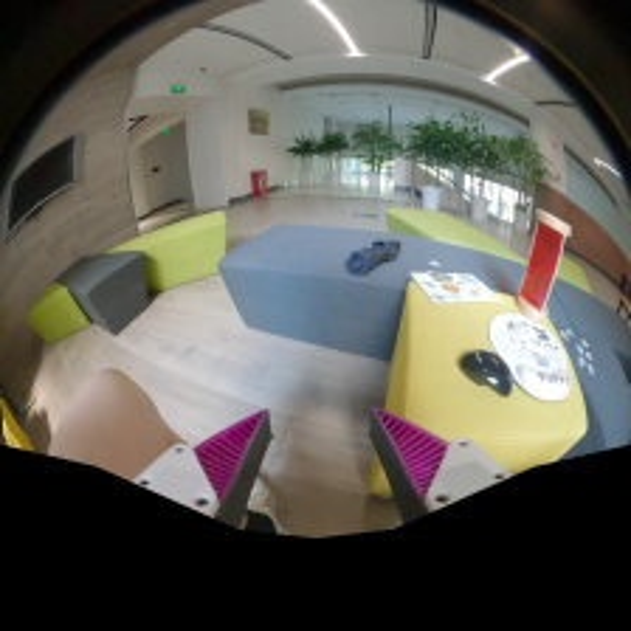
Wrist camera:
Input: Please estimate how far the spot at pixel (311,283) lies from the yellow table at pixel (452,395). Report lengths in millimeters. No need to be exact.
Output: 545 millimetres
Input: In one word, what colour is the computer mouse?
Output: Black
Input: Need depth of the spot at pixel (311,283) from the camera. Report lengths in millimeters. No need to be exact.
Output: 752 millimetres
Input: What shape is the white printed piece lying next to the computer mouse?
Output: It is roughly round, like a disc.
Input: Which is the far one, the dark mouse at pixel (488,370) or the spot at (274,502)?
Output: The spot at (274,502)
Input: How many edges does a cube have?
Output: Twelve edges
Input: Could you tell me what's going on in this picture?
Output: A gripper is held out in a bright lobby with padded block seating, potted plants in the background, and a few items such as a mouse and printed papers on a nearby surface.
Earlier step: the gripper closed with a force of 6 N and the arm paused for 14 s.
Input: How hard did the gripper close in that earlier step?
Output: It closed with a force of 6 N.
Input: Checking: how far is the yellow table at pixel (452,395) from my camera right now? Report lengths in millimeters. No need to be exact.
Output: 292 millimetres
